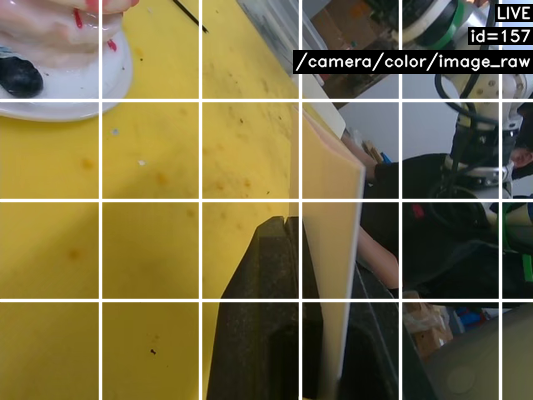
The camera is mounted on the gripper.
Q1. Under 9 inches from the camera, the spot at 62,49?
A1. Yes

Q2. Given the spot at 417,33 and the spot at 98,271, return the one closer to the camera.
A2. The spot at 98,271

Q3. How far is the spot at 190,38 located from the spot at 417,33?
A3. 8 inches

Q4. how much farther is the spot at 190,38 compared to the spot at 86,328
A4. 6 inches

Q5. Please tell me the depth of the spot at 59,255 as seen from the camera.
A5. 4 inches

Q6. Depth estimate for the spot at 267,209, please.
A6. 8 inches

